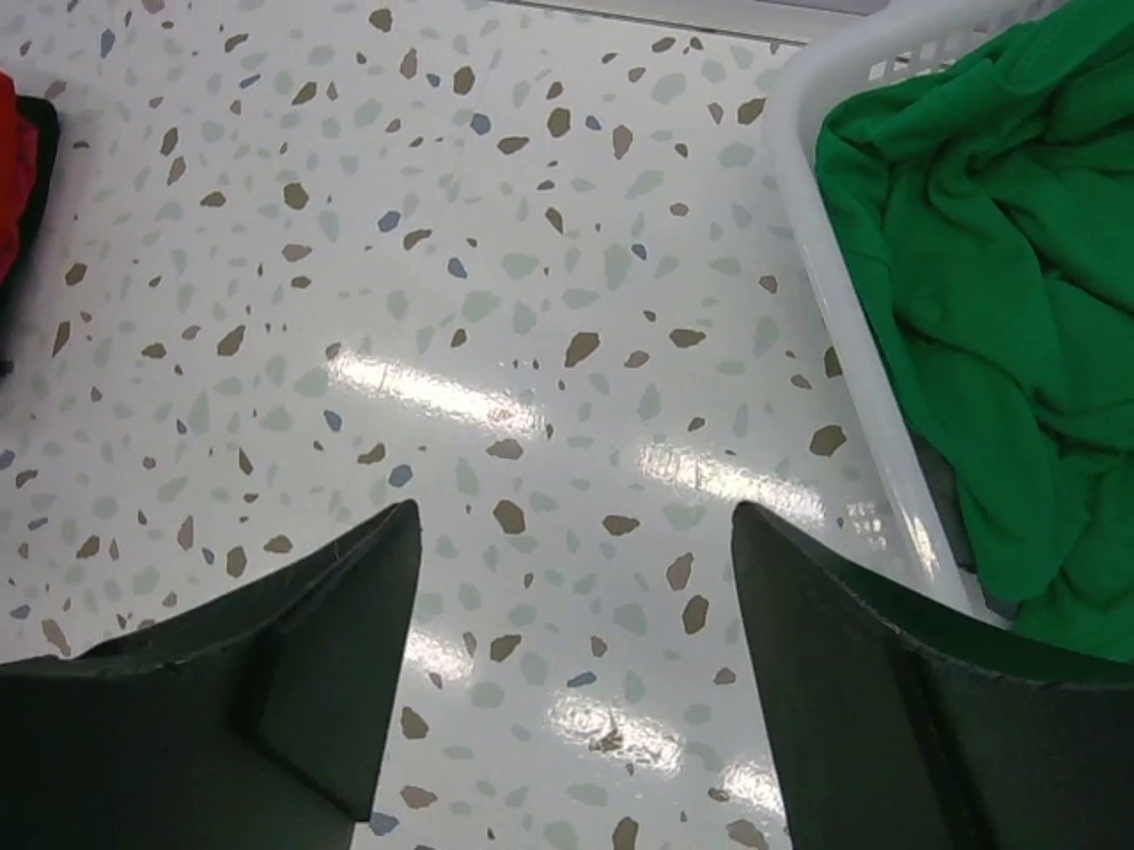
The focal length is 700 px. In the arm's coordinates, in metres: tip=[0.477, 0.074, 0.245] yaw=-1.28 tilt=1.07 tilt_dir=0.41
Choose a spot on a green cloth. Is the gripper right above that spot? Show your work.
Green cloth: pixel (978, 181)
Spot straight below the gripper: (672, 544)
Error right in the picture ≈ 0.143 m
Error up in the picture ≈ 0.154 m
Picture right, in the arm's axes = (cos(yaw), sin(yaw)) = (cos(-1.28), sin(-1.28)) = (0.287, -0.958)
Picture up, in the arm's axes = (-sin(yaw), cos(yaw)) = (0.958, 0.287)
Move = error right × picture right + error up × picture up = 0.143 × (0.287, -0.958) + 0.154 × (0.958, 0.287) = (0.189, -0.093) m
New position = tip + move = (0.477, 0.074) + (0.189, -0.093) = (0.666, -0.019) m
Distance to move = √(0.189² + (-0.093)²) = 0.211 m
Lined up (within 0.02 m)? 0.211 ≥ 0.02, so no
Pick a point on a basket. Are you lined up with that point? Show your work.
Basket: pixel (915, 36)
Spot straight below the gripper: (672, 544)
Error right in the picture ≈ 0.111 m
Error up in the picture ≈ 0.195 m
Picture right, in the arm's axes = (cos(yaw), sin(yaw)) = (cos(-1.28), sin(-1.28)) = (0.287, -0.958)
Picture up, in the arm's axes = (-sin(yaw), cos(yaw)) = (0.958, 0.287)
Move = error right × picture right + error up × picture up = 0.111 × (0.287, -0.958) + 0.195 × (0.958, 0.287) = (0.219, -0.050) m
New position = tip + move = (0.477, 0.074) + (0.219, -0.050) = (0.696, 0.024) m
Distance to move = √(0.219² + (-0.050)²) = 0.225 m
Lined up (within 0.02 m)? 0.225 ≥ 0.02, so no
